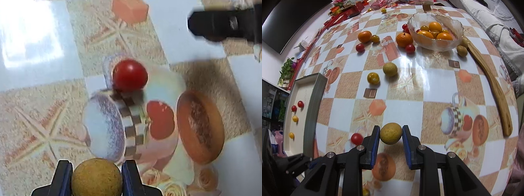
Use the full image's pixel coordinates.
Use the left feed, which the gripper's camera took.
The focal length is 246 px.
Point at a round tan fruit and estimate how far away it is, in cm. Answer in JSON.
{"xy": [97, 185], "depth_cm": 10.4}
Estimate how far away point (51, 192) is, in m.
0.09
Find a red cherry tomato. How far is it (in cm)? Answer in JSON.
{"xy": [130, 75], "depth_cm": 14.6}
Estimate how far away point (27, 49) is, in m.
0.15
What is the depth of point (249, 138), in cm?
17.1
